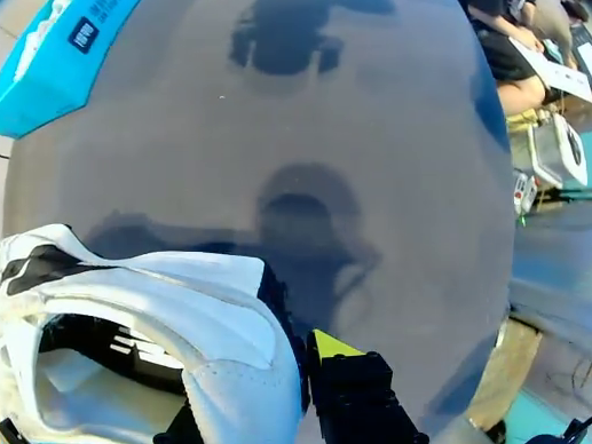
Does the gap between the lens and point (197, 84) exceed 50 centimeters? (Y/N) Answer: N
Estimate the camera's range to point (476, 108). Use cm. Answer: 24.4 centimeters
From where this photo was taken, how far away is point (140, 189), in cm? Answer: 23.3 centimeters
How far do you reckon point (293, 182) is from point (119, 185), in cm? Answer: 20.8 centimeters
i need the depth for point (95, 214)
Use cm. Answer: 23.0 centimeters
